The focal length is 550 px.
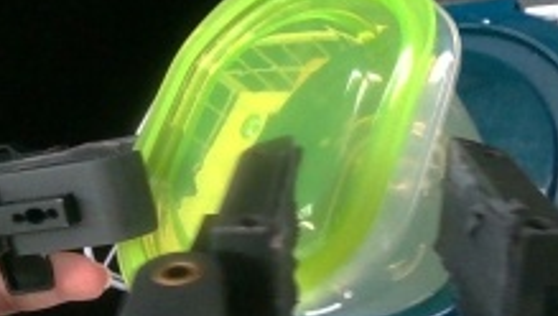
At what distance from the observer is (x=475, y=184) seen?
0.301 ft

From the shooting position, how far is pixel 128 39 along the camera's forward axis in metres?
1.17

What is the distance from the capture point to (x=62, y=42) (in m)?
1.08

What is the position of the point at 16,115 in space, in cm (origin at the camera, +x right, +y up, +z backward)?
(-48.0, 7.7, -104.7)

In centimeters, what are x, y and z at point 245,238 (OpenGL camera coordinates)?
(-0.4, -1.1, -7.8)

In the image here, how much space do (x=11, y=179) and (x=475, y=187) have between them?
5.19 inches

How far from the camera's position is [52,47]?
1.07m

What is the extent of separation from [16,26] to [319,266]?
1.04 metres

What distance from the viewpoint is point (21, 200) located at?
164 mm

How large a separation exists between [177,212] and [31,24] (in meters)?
0.99

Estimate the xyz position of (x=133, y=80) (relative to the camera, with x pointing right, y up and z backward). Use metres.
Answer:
(-0.305, 0.165, -1.197)

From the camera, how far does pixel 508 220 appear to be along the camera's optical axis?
0.08 metres

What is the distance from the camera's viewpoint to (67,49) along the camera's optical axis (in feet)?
3.59

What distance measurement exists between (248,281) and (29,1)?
3.606 feet

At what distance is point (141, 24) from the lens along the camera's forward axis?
118.6 centimetres

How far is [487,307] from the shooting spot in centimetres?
8.5
